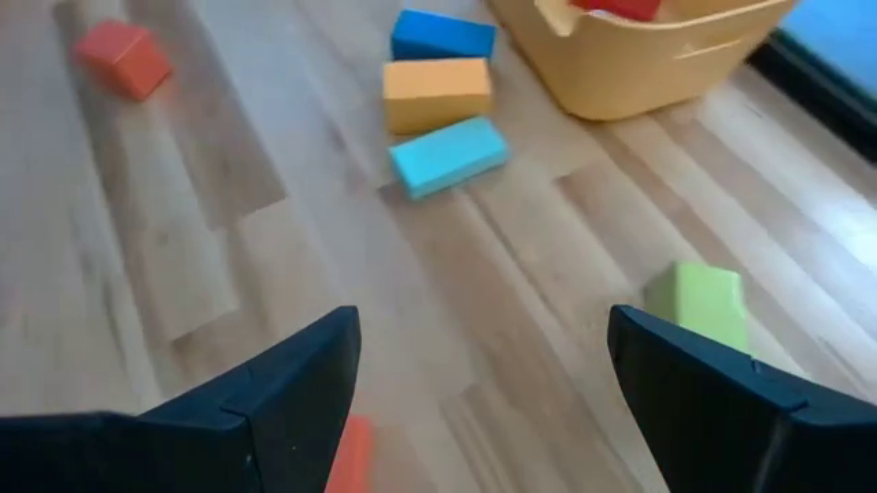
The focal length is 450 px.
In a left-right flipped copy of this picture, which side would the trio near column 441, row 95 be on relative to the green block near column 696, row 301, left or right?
right
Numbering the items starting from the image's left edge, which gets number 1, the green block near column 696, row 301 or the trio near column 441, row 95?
the trio
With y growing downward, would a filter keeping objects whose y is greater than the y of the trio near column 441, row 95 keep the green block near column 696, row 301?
yes
